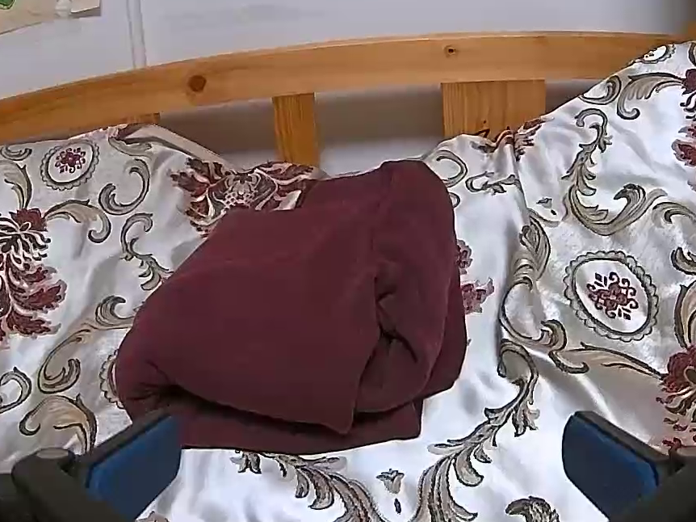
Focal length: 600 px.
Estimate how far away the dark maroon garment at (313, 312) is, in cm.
37.0
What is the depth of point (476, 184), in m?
0.541
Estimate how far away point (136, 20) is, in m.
0.664
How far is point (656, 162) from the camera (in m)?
0.450
